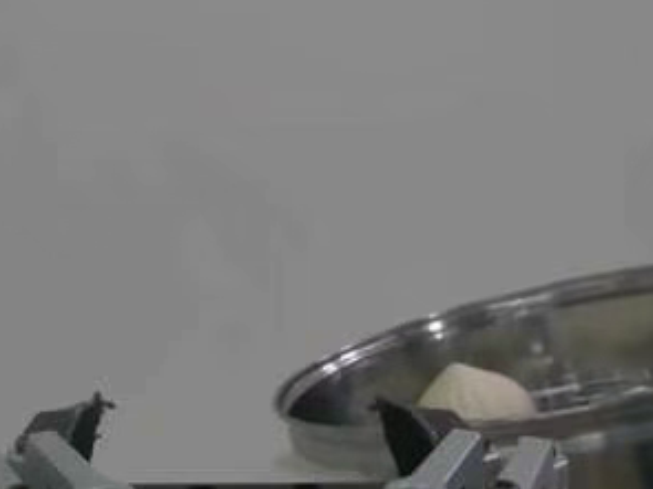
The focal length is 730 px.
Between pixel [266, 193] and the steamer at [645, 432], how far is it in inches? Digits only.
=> 17.3
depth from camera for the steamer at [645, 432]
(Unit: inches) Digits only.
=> 11.9
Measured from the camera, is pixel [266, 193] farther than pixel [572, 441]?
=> yes
